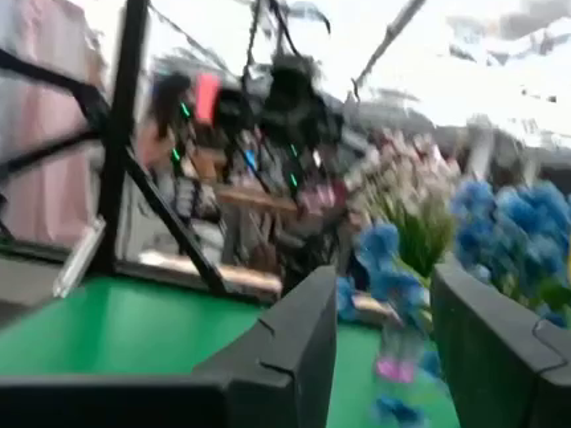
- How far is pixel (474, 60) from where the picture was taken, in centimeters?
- Close to 458.4 cm.
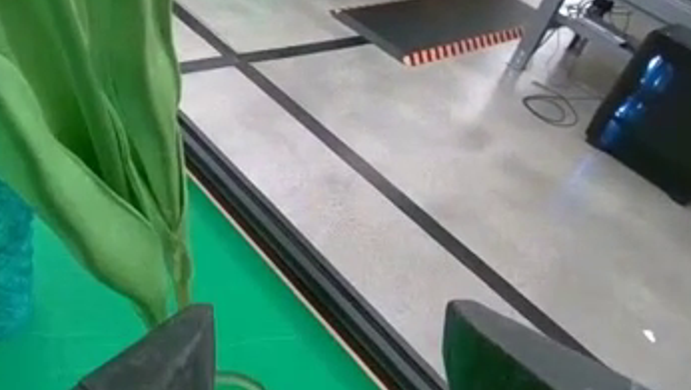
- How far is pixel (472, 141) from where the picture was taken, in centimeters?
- Close to 245.3 cm.
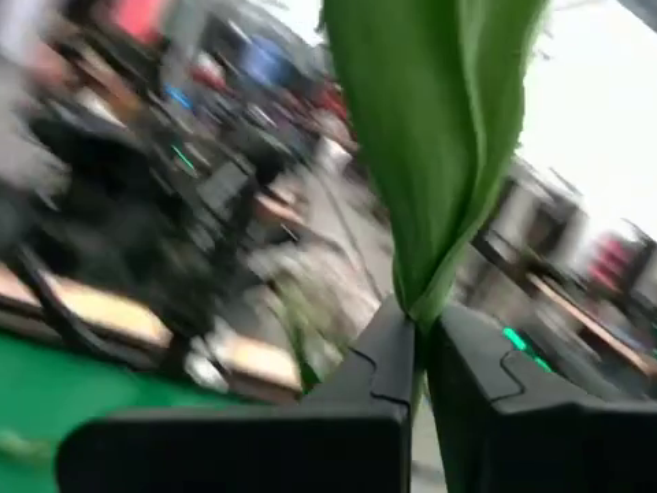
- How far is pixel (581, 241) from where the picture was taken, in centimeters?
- Close to 375.1 cm.
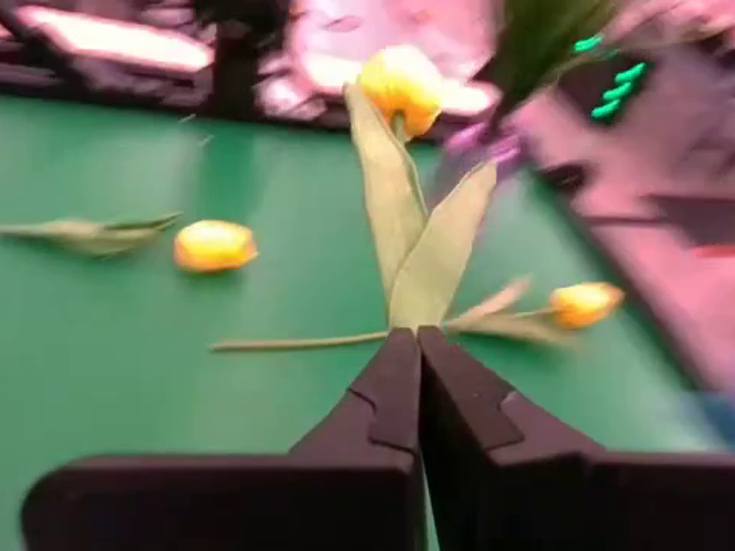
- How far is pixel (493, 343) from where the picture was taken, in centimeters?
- Close to 39.0 cm.
